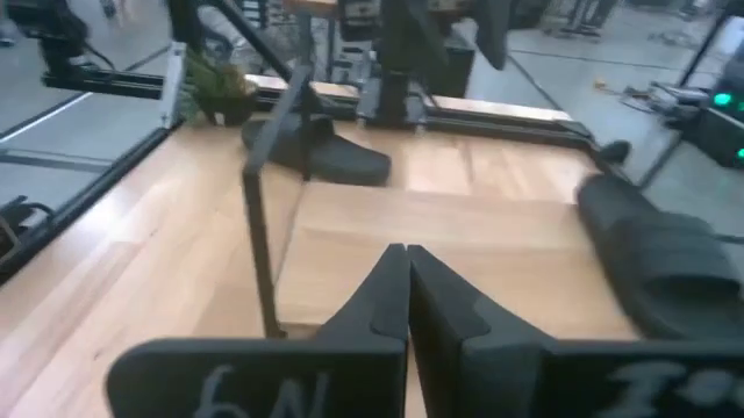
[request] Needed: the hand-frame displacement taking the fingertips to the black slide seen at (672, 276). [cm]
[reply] Head 24 cm right, 10 cm down and 17 cm forward.
